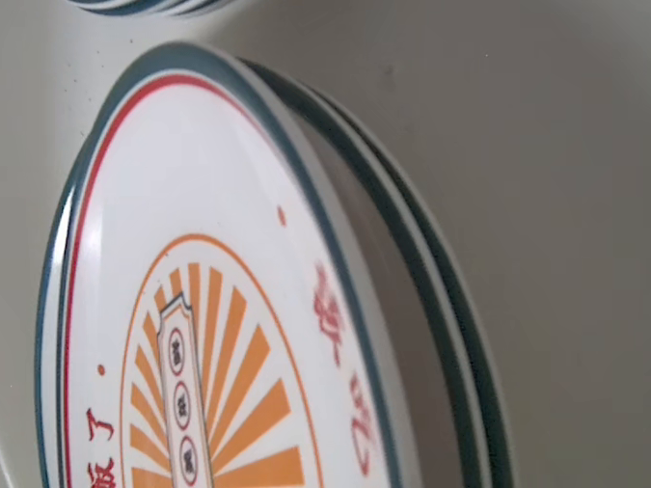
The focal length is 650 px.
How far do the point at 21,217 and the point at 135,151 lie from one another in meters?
0.092

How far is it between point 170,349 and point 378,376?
0.319 ft

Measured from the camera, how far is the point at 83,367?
0.201 m

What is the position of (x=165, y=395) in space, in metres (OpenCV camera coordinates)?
(-0.042, 0.038, 0.170)

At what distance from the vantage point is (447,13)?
127 mm

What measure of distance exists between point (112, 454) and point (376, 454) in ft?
0.447

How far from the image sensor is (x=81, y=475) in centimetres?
20.5

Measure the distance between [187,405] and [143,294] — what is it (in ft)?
0.101

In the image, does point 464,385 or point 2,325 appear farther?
point 2,325

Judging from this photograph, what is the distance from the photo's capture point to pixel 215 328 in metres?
0.150

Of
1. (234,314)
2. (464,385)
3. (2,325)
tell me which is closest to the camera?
(464,385)

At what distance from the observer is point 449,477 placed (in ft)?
0.296

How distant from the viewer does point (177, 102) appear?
0.475ft

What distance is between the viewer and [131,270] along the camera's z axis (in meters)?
0.177

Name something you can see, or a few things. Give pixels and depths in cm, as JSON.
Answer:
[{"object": "top plate", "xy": [223, 466], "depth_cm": 15.2}]

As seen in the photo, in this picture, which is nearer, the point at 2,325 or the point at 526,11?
the point at 526,11

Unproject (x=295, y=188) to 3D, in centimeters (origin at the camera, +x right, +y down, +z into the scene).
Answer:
(-0.4, -0.7, 10.1)

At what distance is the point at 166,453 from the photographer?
6.76 inches
